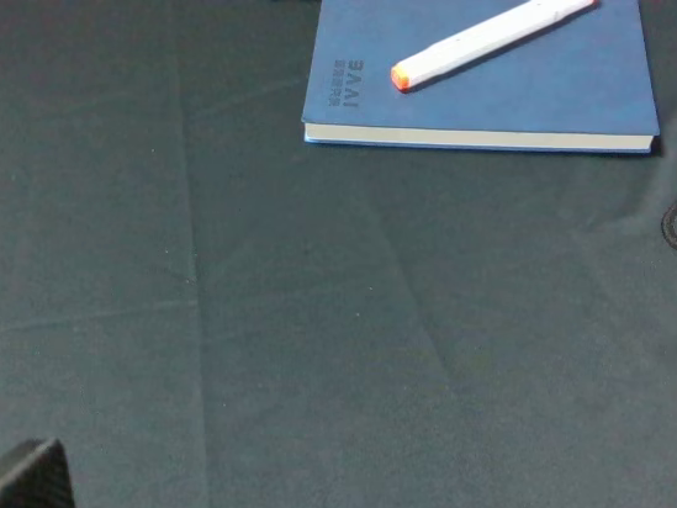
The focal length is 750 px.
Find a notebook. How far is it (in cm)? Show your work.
Pixel: (566, 93)
Edge pixels: (310, 77), (650, 77)
Size in the image = 650 - 310 = 340 px
True size ~ 20.6 cm
Depth = focal length * true size / size in the image = 750 * 20.6 / 340 = 45.4 cm
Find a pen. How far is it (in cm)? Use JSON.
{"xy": [490, 41], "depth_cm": 46.3}
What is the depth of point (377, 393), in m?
0.355
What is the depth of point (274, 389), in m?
0.362
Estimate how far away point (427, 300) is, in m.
0.386
